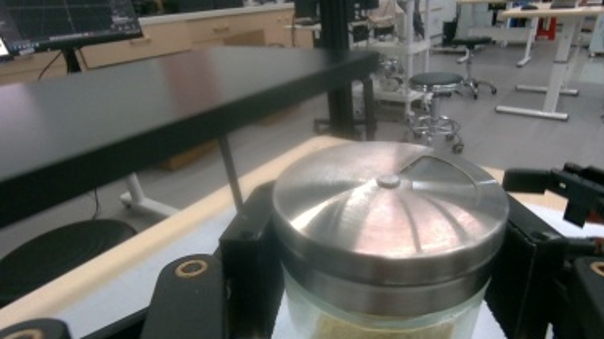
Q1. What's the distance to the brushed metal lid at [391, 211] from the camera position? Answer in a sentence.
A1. The camera is separated from the brushed metal lid at [391, 211] by 7.3 cm.

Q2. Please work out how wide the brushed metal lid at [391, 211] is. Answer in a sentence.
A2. A gripper closing on the brushed metal lid at [391, 211] needs an opening of about 4.6 cm.

